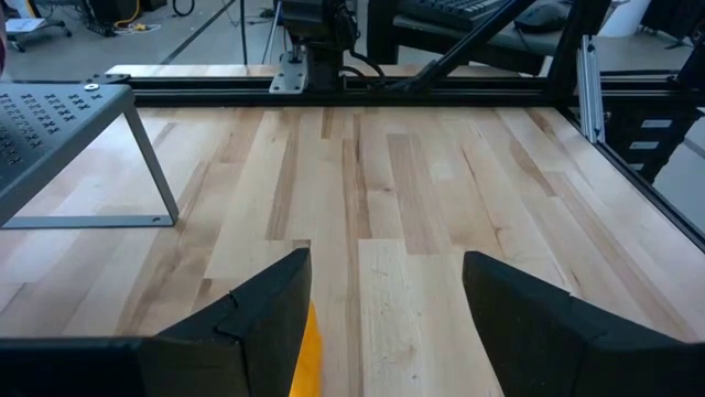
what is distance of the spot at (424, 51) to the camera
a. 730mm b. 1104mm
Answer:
a.
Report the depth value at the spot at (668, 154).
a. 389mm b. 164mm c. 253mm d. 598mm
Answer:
d.
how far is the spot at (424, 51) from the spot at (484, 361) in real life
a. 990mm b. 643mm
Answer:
b.
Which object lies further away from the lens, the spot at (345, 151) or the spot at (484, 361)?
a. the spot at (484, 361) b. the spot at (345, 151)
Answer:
b.
